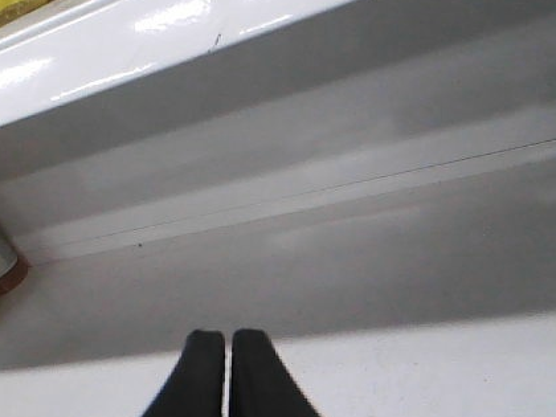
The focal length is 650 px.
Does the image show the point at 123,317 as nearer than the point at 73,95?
No

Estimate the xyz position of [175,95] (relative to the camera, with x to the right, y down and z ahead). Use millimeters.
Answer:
(-103, -114, 652)

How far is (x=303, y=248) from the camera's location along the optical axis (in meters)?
0.63

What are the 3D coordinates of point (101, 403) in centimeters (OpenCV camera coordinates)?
(-15.0, 16.6, 54.3)

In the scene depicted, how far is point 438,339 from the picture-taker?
1.497ft

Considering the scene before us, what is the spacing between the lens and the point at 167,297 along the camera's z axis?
25.46 inches

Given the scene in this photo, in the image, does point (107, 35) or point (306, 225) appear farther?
point (306, 225)

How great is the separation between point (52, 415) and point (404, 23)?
17.76 inches

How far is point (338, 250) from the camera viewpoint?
59.9 cm

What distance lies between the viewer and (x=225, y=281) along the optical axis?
2.061 ft

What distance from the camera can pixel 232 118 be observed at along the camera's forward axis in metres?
0.65

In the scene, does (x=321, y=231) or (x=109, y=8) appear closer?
(x=109, y=8)

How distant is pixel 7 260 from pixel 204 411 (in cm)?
77.7

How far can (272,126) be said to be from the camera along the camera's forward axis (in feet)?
2.11

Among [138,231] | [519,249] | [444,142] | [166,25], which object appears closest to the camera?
[166,25]

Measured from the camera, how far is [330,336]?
1.647ft

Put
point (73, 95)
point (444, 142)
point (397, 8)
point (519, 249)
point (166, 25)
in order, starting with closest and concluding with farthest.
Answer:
point (166, 25)
point (73, 95)
point (519, 249)
point (397, 8)
point (444, 142)

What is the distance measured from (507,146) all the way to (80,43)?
0.44 m

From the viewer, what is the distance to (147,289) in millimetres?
675

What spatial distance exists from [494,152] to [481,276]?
149 mm

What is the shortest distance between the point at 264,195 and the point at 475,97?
0.23 meters

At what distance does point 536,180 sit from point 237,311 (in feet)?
0.92

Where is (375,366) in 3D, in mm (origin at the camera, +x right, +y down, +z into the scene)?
(67, 110, 458)
